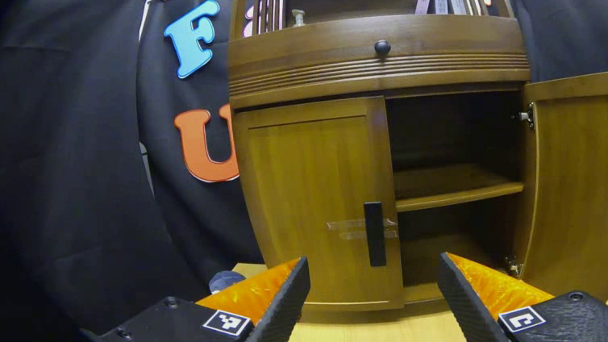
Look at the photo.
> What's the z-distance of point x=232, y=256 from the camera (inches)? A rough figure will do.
39
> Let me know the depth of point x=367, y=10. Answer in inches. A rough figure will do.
26
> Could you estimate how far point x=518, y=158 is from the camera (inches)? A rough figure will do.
15
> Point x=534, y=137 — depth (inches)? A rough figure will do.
12
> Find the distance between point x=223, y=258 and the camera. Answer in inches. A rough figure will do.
40
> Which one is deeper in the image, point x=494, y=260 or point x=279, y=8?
point x=279, y=8
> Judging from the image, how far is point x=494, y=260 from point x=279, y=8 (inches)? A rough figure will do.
41
